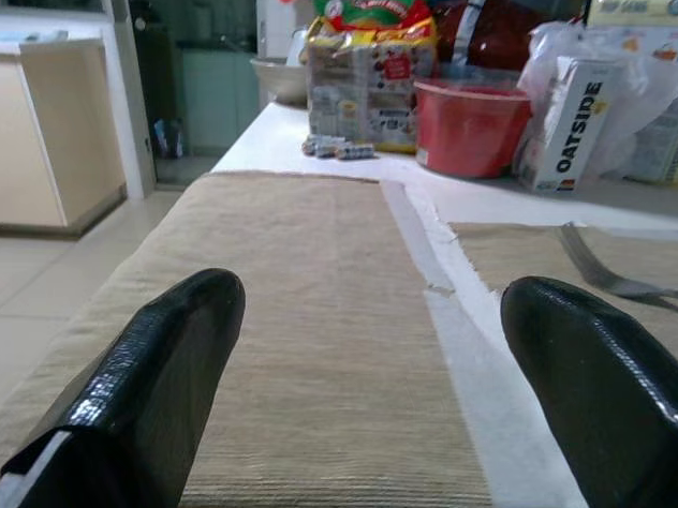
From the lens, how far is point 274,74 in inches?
27.08

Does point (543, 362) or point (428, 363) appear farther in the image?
point (428, 363)

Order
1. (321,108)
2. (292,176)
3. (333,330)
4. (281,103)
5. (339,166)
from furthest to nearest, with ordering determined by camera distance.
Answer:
(281,103), (321,108), (339,166), (292,176), (333,330)

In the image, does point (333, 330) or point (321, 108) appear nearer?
point (333, 330)

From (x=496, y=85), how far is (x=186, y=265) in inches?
15.15

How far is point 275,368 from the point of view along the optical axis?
0.19 metres

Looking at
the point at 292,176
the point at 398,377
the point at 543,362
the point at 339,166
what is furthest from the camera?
the point at 339,166

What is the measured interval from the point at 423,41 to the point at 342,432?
16.92 inches

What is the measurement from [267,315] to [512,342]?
140 mm

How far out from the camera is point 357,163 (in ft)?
1.53

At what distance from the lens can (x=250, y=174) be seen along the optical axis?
40.8 cm

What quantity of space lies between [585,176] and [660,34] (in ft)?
0.47

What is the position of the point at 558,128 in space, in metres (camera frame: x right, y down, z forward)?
(0.197, -0.113, 0.382)

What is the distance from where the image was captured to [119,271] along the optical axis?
24.4 centimetres

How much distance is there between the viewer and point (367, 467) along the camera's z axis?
146 mm

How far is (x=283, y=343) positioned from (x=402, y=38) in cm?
40.4

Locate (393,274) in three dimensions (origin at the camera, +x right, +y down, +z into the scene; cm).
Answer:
(3.3, 1.3, 26.2)

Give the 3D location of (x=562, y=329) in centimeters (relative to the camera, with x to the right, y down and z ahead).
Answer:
(4.2, 1.4, 8.1)

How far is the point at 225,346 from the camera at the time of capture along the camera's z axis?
9.5cm

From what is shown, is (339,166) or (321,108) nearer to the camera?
(339,166)

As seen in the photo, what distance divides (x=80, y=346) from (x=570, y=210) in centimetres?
37.8

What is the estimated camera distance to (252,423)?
0.523 ft

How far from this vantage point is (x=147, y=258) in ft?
0.84
